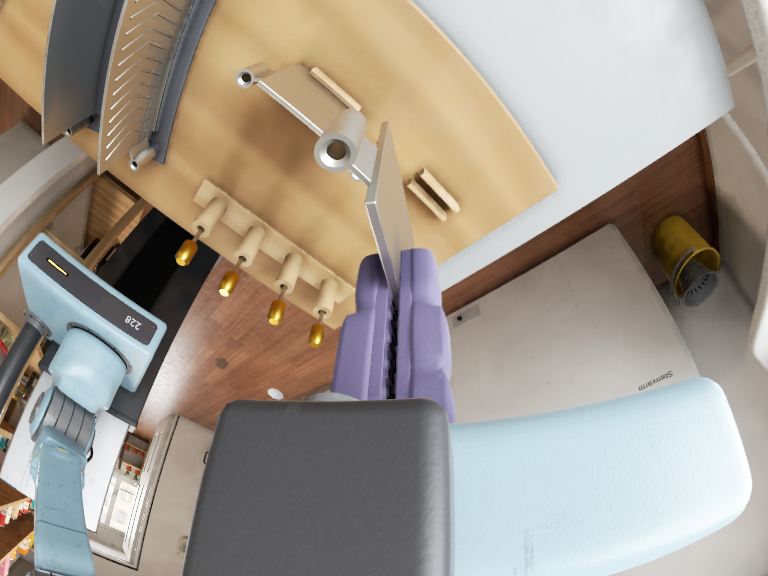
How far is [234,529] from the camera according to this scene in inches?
1.10

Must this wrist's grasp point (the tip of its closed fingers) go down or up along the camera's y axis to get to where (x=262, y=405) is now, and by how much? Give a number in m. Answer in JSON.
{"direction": "down", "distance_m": 0.023}

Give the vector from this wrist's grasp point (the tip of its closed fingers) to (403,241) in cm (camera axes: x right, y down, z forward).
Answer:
(0.3, -1.0, 0.6)

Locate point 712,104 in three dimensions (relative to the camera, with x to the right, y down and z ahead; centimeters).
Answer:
(29.7, -16.6, 16.0)

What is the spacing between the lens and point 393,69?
189 millimetres

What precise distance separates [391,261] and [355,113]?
0.159ft

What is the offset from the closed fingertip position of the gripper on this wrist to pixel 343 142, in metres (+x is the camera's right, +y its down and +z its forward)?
(-0.015, -0.031, -0.038)

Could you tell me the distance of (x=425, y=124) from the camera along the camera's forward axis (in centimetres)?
21.6

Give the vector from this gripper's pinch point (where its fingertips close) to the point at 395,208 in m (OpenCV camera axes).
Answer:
(-0.001, -0.021, -0.005)

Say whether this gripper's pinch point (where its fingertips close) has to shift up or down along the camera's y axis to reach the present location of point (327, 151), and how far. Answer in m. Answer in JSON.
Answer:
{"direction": "up", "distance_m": 0.030}

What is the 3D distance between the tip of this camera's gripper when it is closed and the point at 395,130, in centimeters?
14.8

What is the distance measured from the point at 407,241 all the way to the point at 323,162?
0.06m

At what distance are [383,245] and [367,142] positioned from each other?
0.127ft

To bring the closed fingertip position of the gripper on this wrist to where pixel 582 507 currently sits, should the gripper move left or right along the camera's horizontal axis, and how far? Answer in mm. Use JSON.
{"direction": "right", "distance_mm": 26}

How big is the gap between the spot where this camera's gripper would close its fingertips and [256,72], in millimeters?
138

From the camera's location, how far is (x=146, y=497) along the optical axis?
8.367 ft

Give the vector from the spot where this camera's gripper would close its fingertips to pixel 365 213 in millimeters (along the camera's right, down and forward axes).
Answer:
(-20, -56, 156)

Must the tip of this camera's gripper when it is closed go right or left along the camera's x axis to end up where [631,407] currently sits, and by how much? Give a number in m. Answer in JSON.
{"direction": "right", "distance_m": 0.040}

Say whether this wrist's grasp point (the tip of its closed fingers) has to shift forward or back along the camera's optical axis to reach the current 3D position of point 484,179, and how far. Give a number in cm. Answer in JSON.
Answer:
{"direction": "forward", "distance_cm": 12.5}

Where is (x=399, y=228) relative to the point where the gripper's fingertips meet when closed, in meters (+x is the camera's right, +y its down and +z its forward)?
(0.001, -0.014, -0.001)
